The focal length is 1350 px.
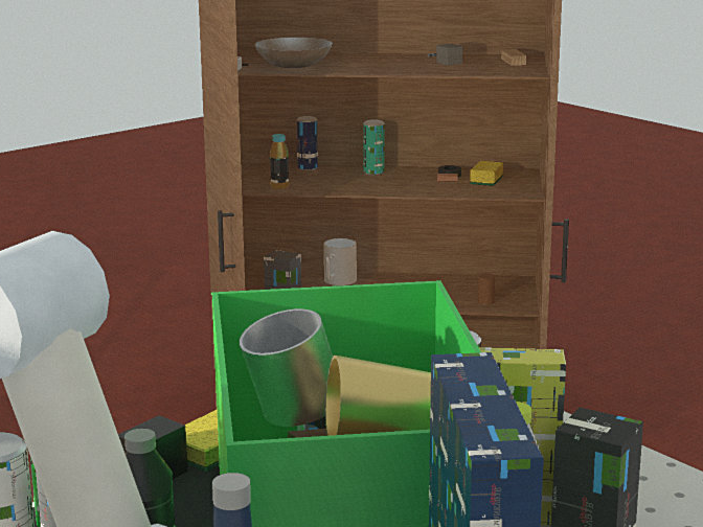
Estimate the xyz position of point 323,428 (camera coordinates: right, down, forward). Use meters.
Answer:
(-0.030, 0.176, 1.439)

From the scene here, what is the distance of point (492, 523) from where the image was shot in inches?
38.60

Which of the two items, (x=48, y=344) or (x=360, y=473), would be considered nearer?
(x=48, y=344)

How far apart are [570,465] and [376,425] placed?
21.6 cm

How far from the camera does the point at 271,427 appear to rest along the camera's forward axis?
156.4cm

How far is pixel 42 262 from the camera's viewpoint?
1.074 metres

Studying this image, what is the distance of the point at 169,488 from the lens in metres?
1.348

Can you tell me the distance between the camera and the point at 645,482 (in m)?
1.544

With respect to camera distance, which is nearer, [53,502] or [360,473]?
[53,502]

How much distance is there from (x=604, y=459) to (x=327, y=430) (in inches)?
11.04

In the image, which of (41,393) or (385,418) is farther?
(385,418)

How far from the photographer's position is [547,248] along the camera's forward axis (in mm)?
2830

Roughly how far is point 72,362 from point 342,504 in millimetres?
273

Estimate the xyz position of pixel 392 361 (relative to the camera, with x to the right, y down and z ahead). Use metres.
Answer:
(0.048, 0.113, 1.557)

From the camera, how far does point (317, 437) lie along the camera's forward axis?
116.5 cm

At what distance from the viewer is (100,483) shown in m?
1.089
